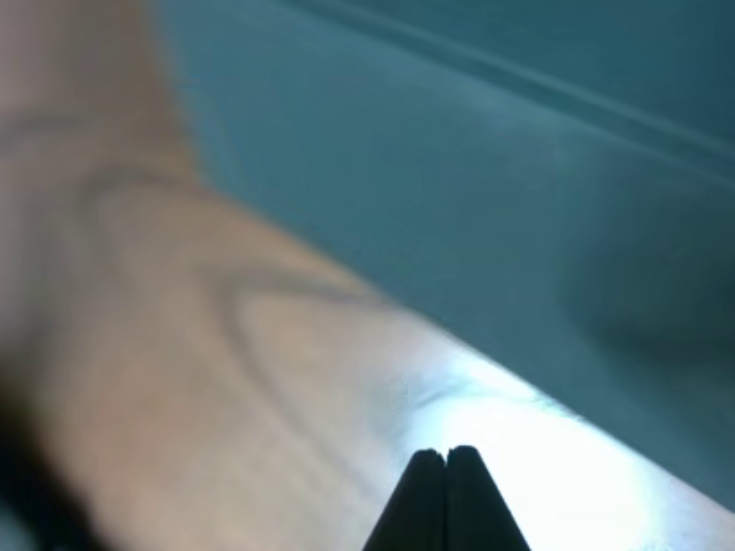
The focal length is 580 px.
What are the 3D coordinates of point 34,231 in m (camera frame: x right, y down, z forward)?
(-0.182, -0.024, 0.343)

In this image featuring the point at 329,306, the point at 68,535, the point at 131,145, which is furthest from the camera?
the point at 68,535

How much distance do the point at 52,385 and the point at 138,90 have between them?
0.171 meters

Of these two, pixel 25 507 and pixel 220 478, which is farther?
pixel 25 507

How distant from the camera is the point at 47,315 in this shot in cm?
34.1

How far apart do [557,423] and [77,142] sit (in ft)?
0.898

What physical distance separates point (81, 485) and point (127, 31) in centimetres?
23.6

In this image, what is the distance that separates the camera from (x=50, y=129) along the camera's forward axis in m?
0.328

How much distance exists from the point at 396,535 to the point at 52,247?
0.319 metres

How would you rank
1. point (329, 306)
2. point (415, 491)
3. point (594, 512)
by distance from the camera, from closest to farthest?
point (415, 491), point (594, 512), point (329, 306)

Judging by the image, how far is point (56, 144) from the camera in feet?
1.070

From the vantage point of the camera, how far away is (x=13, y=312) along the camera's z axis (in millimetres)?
360

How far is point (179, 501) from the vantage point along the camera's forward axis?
0.285 meters

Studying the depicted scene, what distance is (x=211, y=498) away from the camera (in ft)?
0.892

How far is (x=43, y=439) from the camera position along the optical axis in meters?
0.350

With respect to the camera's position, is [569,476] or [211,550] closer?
[569,476]

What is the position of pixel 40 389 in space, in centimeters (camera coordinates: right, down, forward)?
(-18.2, 6.4, 34.9)

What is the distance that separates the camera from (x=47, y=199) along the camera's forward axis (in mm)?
334

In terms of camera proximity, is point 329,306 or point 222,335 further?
point 222,335

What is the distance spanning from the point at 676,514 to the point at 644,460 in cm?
1.7

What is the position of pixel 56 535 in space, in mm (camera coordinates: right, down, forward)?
(-164, 139, 328)

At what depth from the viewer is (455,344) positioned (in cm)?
19.7

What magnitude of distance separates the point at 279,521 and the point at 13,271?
0.224 m
